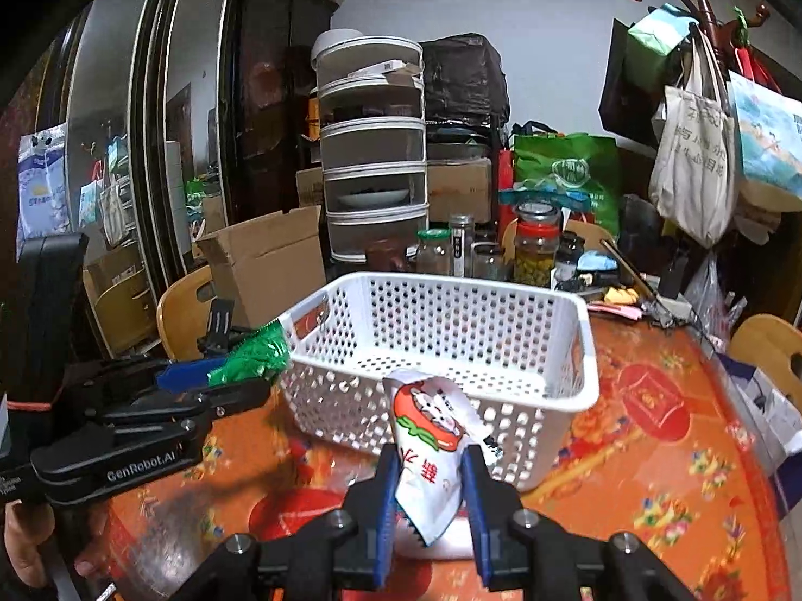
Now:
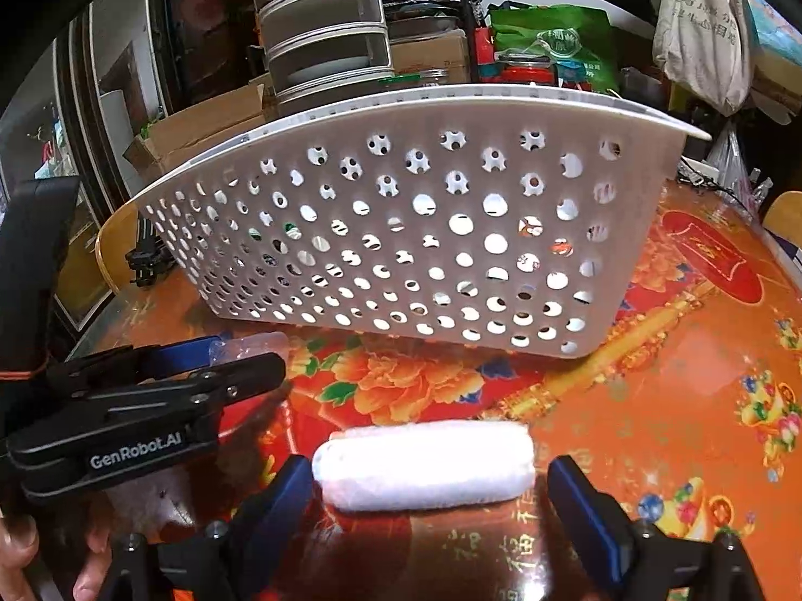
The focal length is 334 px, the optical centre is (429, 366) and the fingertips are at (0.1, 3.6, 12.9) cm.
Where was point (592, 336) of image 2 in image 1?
[537, 476]
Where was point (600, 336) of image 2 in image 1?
[544, 475]
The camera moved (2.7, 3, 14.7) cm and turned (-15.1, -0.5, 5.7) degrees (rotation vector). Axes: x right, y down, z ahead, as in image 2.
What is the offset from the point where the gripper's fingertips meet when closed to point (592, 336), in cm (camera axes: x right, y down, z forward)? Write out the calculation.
Match in image 1: (537, 476)
Lens distortion: small
Without the rotation = (537, 476) rotated by (15.1, 0.5, -5.7) degrees = (541, 374)
Parallax in x = 541 - 592 = -51 px
Pixels from centre = 541 - 429 = 112 px
Depth = (focal length * move right - pixels from centre * move ahead) / parallax = (334 * 2.7 - 112 * 14.7) / (-51) = (901.8 - 1646.4) / (-51) = -744.6 / (-51) = 14.6 cm
Right of the camera: about 7.7 cm
Down from the camera: about -1.5 cm
From the fingertips = (right, down, depth) - fingertips = (7.7, -1.5, 14.6) - (0.1, 3.6, 12.9) = (7.6, -5.1, 1.7) cm
Between the fingers? no
